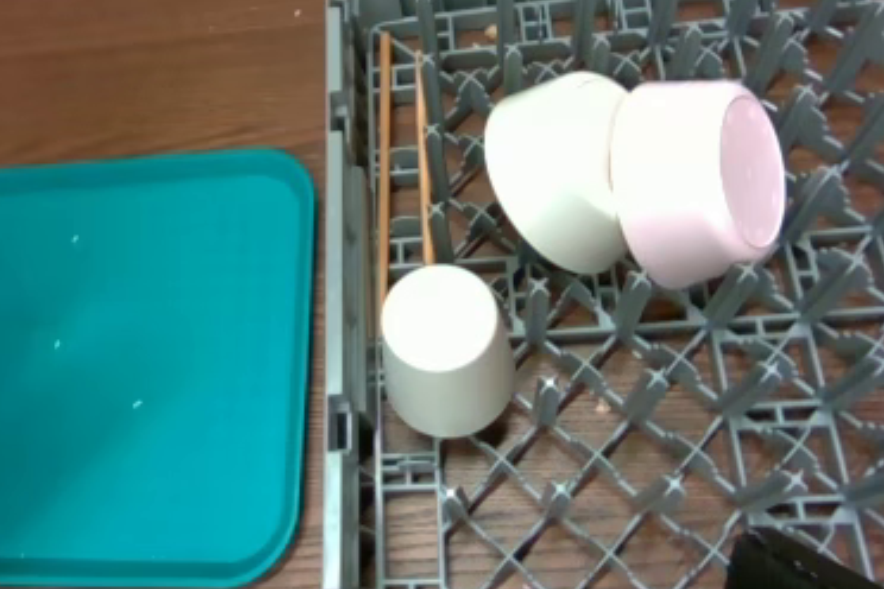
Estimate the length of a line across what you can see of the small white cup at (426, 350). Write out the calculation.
Physical span ≈ 6.2 cm
Edges: (382, 353), (508, 347)
Apparent span = √((508 - 382)² + (353 - 347)²) = 126 px
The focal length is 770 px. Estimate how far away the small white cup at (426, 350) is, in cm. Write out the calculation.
Depth = focal length · physical span / apparent span = 770 · 6.2 / 126 = 37.9 cm
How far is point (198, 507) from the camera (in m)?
0.487
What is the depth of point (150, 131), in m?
0.616
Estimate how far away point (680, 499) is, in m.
0.424
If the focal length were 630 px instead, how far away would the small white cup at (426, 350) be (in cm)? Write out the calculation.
Depth = focal length · physical span / apparent span = 630 · 6.2 / 126 = 31.0 cm
